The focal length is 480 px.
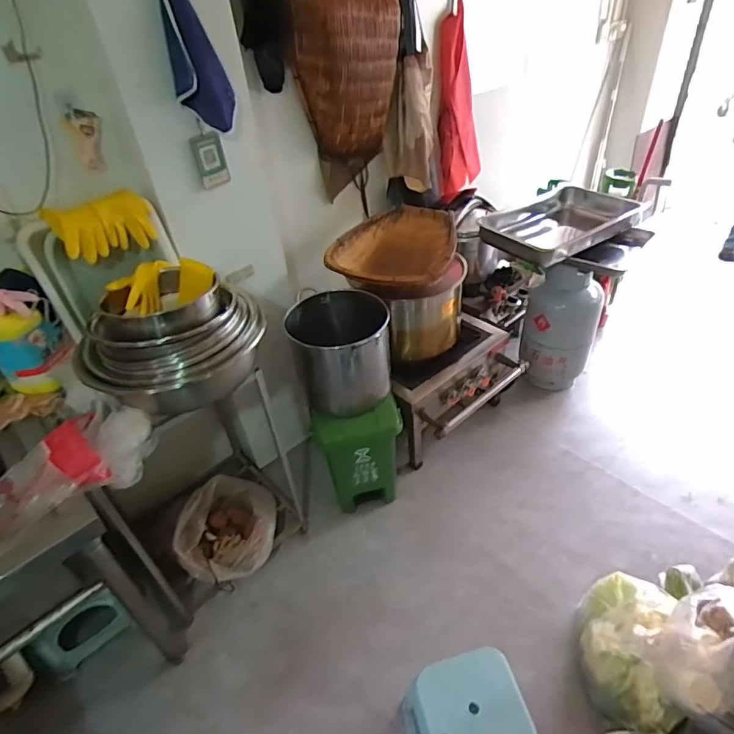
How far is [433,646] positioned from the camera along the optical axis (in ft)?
4.928

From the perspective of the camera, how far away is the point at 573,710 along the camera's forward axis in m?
1.343

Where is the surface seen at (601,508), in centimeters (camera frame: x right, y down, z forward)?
(94.1, 56.8, 189.2)

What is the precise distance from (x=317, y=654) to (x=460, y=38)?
2.407 metres

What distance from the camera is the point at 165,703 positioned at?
4.808 ft

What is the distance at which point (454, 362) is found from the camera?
79.23 inches

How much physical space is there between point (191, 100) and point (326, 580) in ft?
4.922

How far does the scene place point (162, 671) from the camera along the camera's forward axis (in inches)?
59.62

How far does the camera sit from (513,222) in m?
2.097

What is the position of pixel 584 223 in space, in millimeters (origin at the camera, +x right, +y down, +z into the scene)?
(1032, -681, 2265)

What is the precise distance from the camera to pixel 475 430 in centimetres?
222.4

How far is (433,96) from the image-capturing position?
203.9 cm

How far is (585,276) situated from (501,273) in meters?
0.572

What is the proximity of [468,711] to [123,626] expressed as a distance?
110.9 centimetres

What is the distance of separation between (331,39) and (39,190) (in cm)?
96.4

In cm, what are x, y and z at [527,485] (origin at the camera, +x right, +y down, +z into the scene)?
(69.5, 51.4, 205.6)

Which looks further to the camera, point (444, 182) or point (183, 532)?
point (444, 182)

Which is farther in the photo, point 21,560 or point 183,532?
point 183,532

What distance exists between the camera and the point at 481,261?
237.7cm

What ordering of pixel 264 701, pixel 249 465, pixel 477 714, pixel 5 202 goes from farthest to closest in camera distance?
pixel 249 465 → pixel 264 701 → pixel 5 202 → pixel 477 714

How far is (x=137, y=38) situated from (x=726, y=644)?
6.447ft

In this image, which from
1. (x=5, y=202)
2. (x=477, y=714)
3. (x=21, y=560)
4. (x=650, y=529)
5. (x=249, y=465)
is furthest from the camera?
(x=249, y=465)

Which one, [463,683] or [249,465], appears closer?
[463,683]
